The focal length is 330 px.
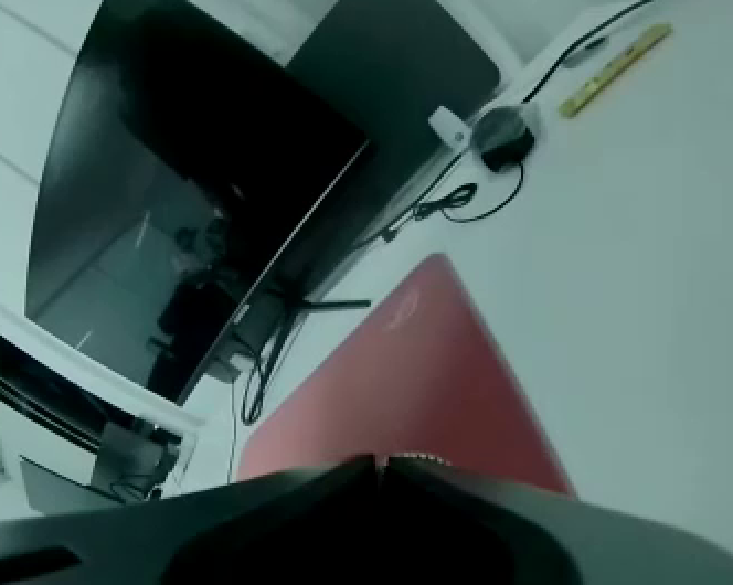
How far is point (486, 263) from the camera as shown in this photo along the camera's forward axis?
0.898 feet

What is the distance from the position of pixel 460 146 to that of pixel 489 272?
265 mm

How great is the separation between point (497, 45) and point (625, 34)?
0.198 metres

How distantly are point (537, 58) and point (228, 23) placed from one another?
467 mm

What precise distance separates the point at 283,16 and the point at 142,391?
103.9 cm

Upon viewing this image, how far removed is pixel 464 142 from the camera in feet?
1.444

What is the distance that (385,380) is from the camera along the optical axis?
29.9 centimetres

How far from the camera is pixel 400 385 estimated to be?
27.8 centimetres

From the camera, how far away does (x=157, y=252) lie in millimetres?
430

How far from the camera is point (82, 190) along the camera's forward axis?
372mm

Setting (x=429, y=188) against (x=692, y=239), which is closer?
(x=692, y=239)

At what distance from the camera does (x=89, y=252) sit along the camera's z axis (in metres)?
0.425

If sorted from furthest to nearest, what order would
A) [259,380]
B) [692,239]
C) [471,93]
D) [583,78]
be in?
[259,380] → [471,93] → [583,78] → [692,239]

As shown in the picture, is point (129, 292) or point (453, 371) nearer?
point (453, 371)

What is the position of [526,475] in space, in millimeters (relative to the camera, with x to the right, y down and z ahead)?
(83, 97, 151)

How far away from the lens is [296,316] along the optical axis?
0.616 m

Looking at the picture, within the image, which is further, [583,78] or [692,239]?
[583,78]

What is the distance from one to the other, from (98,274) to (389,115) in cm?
50.4

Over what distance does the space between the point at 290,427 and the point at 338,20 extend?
0.537 metres

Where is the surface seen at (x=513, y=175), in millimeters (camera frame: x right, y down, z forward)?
(147, -119, 308)

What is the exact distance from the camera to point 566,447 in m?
0.143

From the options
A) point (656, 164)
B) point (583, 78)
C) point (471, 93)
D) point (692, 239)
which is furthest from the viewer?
point (471, 93)

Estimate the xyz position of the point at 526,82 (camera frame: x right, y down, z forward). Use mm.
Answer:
(221, -296, 393)
